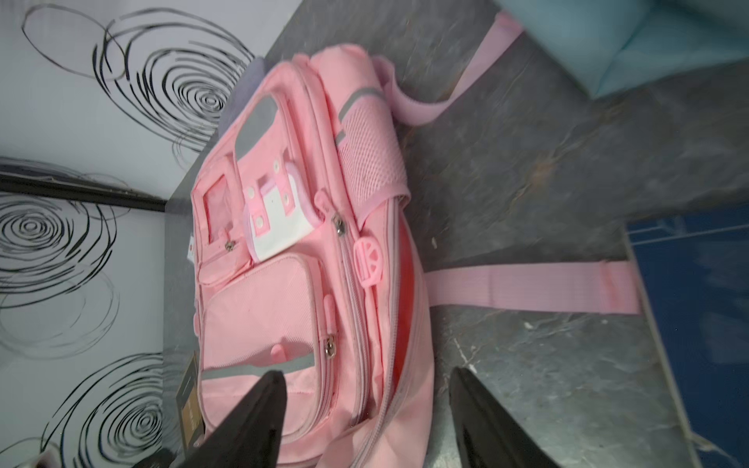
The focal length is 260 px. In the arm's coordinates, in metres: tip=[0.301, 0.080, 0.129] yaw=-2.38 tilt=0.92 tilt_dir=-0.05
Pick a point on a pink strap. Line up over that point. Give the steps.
Pink strap: at (527, 291)
Going straight down, the gripper lands at: (479, 327)
Gap right in the image ~ 0.031 m
Gap up in the image ~ 0.024 m
Image right, in the arm's axes = (cos(yaw), sin(yaw)) = (cos(-2.38), sin(-2.38)) = (-0.724, -0.690)
Image up, in the arm's axes = (-sin(yaw), cos(yaw)) = (0.690, -0.724)
Move = gap right * image right + gap up * image up = 0.031 * (-0.724, -0.690) + 0.024 * (0.690, -0.724) = (-0.006, -0.039) m
New position = tip + move = (0.301, 0.080) + (-0.006, -0.039) = (0.295, 0.041) m
Length of the move = sqrt((-0.006)**2 + (-0.039)**2) = 0.039 m
Lined up already (within 0.02 m)? 0.039 >= 0.02, so no
